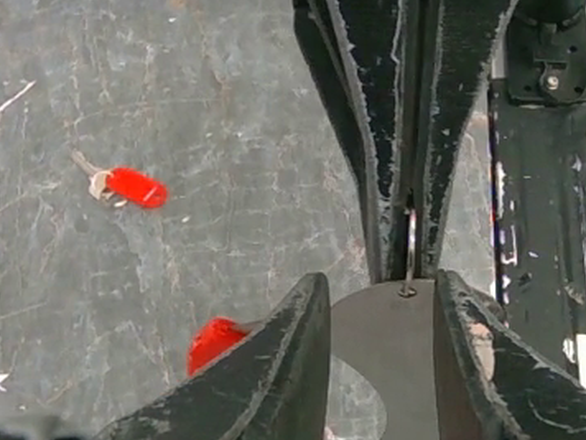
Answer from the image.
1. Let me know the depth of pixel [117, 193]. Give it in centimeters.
Estimated at 54.9 cm.
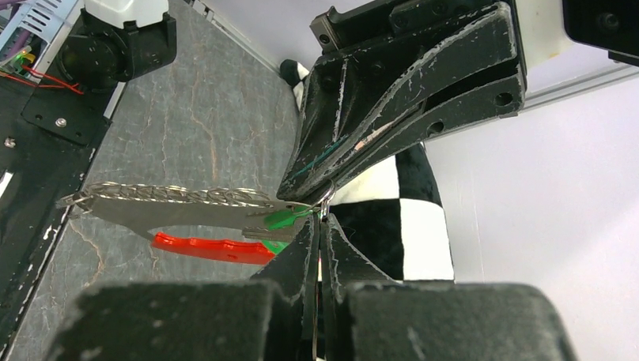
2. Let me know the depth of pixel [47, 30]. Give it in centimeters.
Estimated at 42.1 cm.
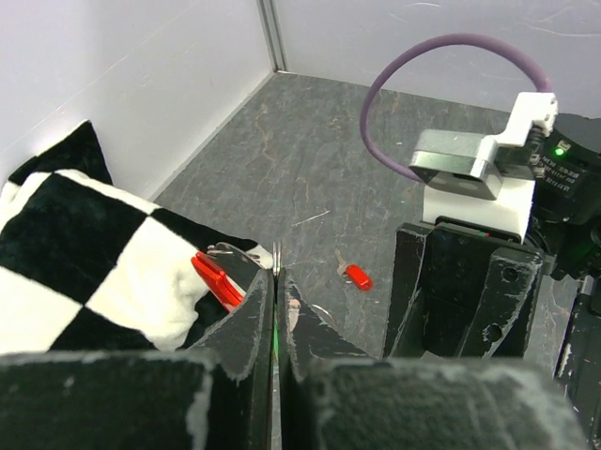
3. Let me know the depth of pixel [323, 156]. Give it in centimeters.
Estimated at 78.6 cm.
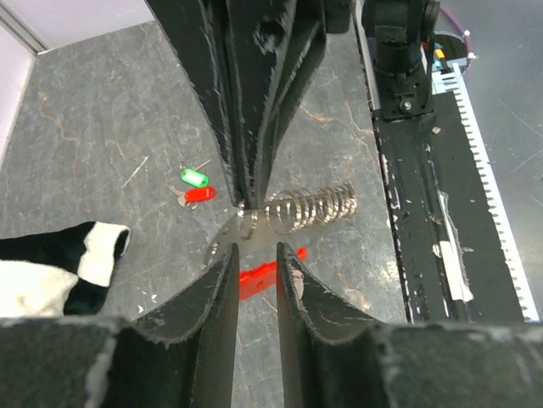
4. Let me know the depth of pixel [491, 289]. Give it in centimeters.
Estimated at 41.2 cm.
